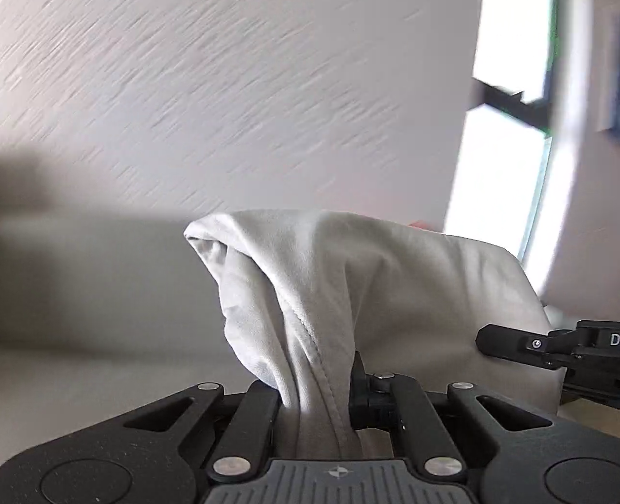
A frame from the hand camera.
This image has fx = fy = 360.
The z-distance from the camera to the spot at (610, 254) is 114cm.
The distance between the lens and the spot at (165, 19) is 63cm.
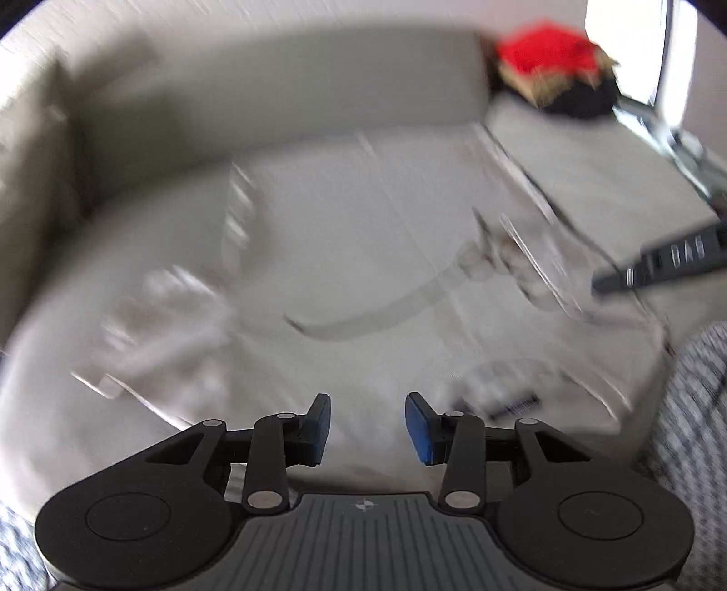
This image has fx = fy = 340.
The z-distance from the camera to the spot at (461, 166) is 45cm.
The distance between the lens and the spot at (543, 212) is 37cm.
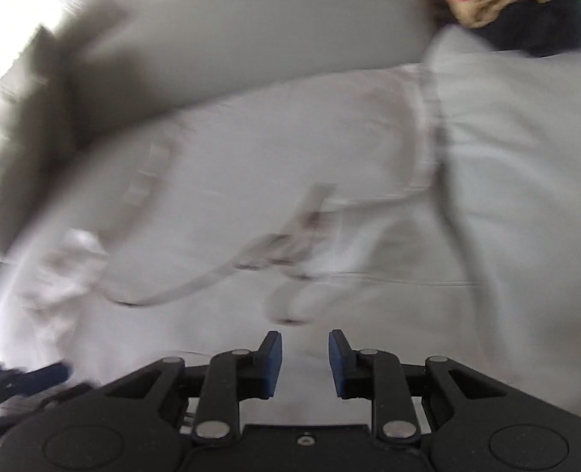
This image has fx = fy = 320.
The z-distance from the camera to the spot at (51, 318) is 25cm.
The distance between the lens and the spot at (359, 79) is 39cm.
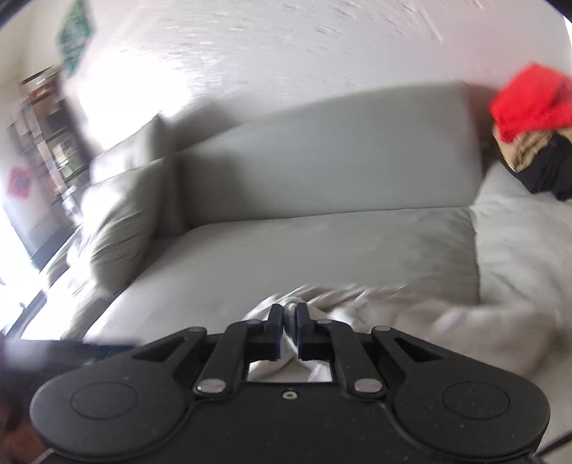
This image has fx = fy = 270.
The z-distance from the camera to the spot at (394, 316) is 25cm.
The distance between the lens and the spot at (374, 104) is 49cm.
